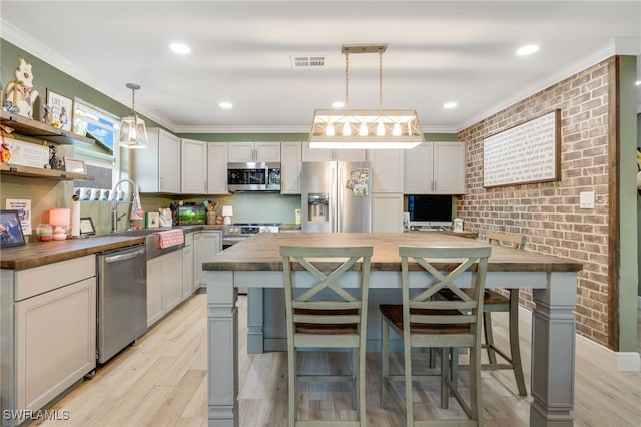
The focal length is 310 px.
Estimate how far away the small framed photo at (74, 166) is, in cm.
268.6
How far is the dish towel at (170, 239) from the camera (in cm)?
328.7
